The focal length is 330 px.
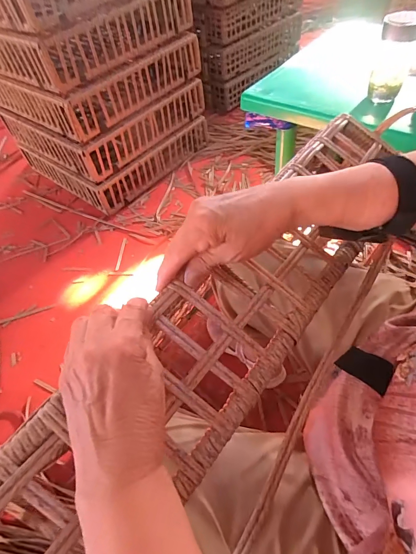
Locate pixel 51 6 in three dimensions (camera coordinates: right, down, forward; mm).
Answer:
(-399, -687, 827)

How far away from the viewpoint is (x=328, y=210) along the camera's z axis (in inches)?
11.04

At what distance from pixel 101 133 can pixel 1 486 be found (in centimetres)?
110.5

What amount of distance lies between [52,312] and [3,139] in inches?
46.79

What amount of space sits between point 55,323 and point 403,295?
3.097ft

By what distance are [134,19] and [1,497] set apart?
49.86 inches

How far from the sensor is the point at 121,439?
20.7cm

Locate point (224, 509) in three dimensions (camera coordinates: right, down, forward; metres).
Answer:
(0.015, 0.216, 0.302)

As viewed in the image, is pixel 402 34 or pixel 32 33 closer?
pixel 402 34

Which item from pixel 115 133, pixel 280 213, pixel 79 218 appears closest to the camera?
pixel 280 213

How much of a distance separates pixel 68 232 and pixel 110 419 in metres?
1.181

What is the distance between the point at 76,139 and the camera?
1061mm

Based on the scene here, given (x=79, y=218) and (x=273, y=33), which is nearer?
(x=79, y=218)

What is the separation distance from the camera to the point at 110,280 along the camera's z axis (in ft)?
3.616

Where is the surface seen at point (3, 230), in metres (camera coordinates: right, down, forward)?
(-0.830, -0.190, 1.320)

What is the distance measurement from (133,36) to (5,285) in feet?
3.053

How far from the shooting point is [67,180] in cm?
131.2

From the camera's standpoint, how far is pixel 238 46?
154.3 centimetres

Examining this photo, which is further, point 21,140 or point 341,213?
point 21,140

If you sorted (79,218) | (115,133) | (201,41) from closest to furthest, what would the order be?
1. (115,133)
2. (79,218)
3. (201,41)

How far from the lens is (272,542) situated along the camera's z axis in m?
0.289

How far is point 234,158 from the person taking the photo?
4.792 ft

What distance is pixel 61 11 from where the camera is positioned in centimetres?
85.0
